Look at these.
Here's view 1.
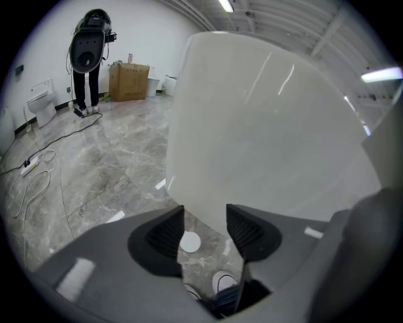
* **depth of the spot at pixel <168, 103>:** 159.2 cm
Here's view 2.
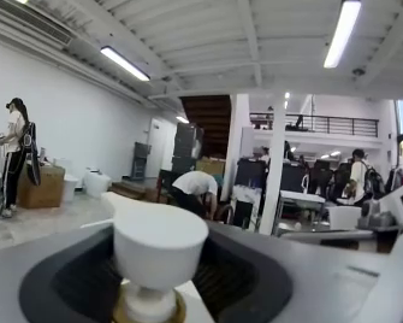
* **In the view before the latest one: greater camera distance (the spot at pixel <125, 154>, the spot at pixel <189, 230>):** the spot at pixel <125, 154>
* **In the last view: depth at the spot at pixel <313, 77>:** 307.7 cm
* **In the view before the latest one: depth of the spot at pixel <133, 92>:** 121.6 cm
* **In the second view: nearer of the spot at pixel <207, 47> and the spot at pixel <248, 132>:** the spot at pixel <207, 47>
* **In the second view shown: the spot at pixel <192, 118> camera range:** 485.5 cm
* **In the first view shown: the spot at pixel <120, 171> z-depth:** 42.1 cm
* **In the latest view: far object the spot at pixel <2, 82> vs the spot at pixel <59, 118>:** the spot at pixel <59, 118>
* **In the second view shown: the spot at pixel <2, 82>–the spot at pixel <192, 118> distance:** 434.4 cm
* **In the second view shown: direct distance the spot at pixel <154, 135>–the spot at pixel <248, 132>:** 290.0 cm
